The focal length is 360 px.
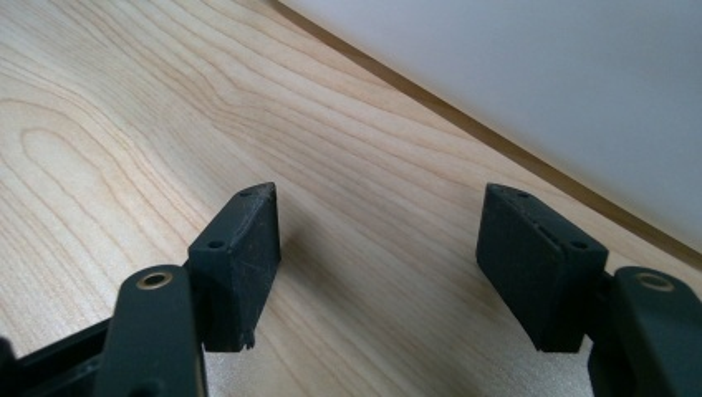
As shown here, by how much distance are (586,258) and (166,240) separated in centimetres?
10.7

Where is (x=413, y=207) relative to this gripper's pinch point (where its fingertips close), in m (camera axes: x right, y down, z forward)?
(0.011, -0.004, 0.001)

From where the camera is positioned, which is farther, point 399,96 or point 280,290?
point 399,96

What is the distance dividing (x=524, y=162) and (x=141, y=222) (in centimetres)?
12.6

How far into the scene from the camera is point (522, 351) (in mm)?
93

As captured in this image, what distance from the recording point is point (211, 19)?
0.525 feet

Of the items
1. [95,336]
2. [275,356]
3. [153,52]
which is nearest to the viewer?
[95,336]

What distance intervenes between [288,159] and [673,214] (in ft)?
0.361

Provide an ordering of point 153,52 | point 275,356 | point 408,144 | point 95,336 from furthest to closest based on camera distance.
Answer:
point 153,52 > point 408,144 > point 275,356 > point 95,336

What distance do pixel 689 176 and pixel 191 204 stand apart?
0.133 m

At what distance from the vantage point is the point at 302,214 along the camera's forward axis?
0.370 ft

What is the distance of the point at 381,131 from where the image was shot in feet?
0.421

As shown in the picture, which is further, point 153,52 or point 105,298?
point 153,52

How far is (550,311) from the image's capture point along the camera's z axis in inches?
2.54

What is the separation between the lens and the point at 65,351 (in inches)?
2.22

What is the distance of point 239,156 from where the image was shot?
0.405 feet

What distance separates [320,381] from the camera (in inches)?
3.54

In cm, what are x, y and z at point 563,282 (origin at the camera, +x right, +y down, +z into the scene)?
(3.8, 1.5, 6.3)

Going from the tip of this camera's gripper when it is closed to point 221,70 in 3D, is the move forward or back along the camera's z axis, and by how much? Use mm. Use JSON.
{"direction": "forward", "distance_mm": 32}

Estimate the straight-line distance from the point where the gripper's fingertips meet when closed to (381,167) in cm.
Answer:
1.9

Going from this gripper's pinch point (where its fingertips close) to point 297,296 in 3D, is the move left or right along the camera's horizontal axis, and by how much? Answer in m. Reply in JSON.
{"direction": "left", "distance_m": 0.024}

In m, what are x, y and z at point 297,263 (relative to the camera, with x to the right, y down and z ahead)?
(-0.015, 0.019, 0.105)

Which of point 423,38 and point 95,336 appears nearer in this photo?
point 95,336

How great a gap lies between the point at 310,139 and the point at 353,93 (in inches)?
1.06

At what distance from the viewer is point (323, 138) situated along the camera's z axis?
0.417ft

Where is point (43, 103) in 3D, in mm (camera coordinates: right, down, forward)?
(-116, -36, 136)

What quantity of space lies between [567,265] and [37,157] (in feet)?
0.525
